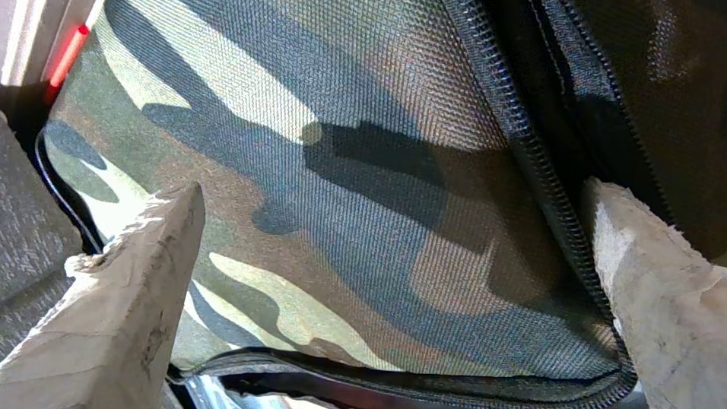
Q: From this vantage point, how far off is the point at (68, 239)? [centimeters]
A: 66 cm.
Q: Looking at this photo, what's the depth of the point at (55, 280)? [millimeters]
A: 652 mm.
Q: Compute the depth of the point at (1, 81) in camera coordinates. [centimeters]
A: 66 cm.
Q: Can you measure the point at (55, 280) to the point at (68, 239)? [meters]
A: 0.06 m.
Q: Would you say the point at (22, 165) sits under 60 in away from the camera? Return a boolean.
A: True
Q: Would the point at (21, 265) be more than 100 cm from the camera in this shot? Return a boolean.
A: False
